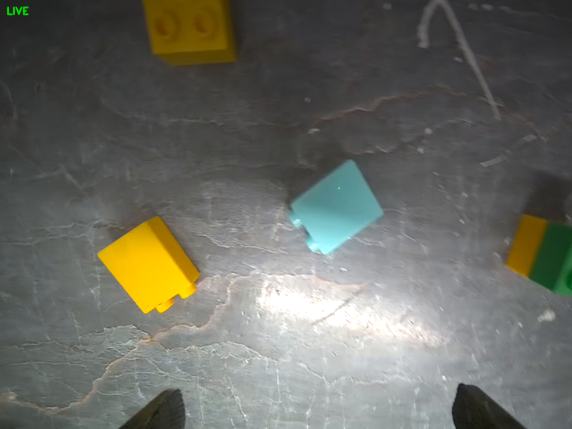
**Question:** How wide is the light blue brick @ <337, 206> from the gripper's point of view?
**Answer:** Around 0.039 meters across.

